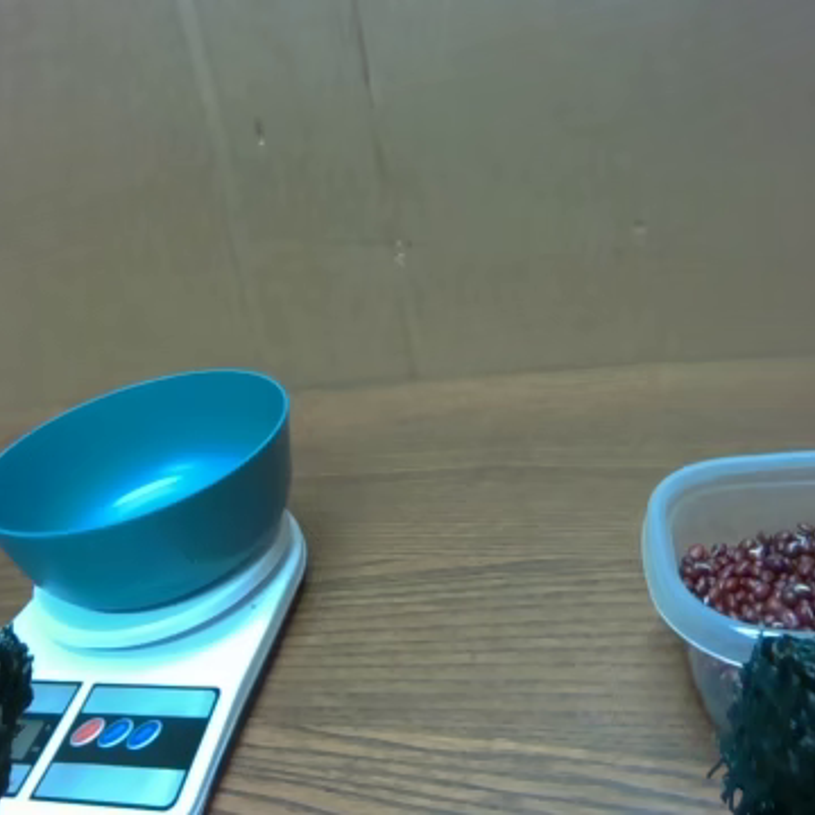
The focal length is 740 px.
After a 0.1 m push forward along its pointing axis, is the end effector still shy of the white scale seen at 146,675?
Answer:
Yes
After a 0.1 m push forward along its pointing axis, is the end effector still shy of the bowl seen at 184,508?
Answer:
Yes
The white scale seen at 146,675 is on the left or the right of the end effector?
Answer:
Left, as far as I can tell.
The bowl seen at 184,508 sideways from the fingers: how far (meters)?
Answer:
Just about 0.092 m left.
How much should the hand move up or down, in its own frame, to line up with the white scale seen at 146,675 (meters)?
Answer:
It's 0.189 m down.
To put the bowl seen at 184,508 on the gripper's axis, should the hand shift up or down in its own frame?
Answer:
Move the gripper down.
